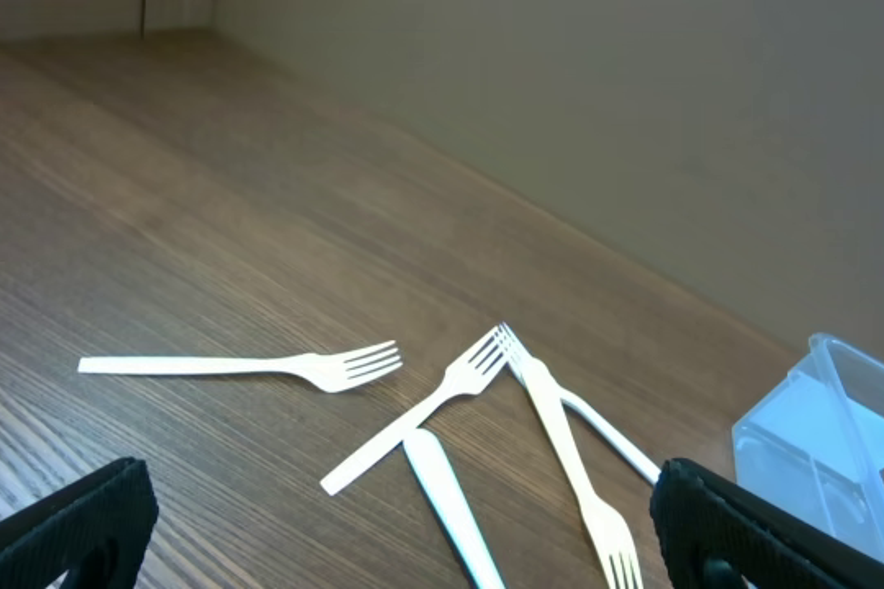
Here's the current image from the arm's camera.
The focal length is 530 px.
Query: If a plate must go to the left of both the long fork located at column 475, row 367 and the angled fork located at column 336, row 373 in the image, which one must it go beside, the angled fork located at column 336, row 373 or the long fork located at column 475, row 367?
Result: The angled fork
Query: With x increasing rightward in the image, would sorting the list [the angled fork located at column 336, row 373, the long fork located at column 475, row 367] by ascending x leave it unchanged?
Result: Yes
